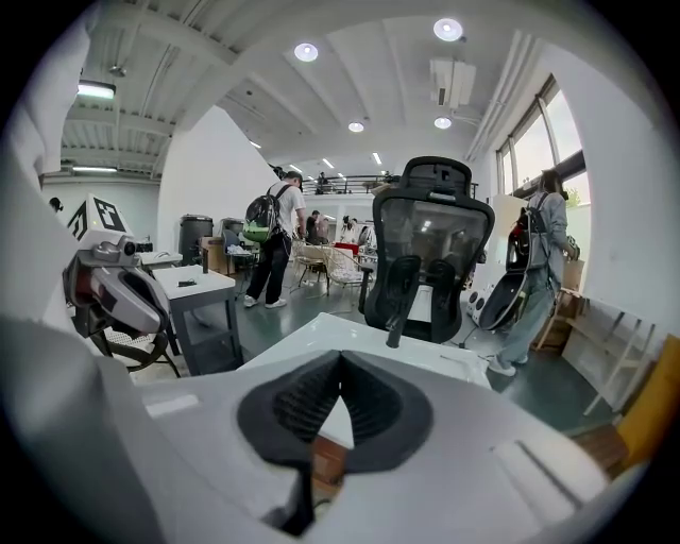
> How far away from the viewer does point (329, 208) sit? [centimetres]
Maybe 624.0 cm.
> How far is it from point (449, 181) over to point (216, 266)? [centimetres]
319.1 cm or so.
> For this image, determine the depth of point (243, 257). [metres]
I'd estimate 2.779 m.
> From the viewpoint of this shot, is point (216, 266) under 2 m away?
No
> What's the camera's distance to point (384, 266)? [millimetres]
Looks like 716 mm.
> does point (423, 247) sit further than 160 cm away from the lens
No
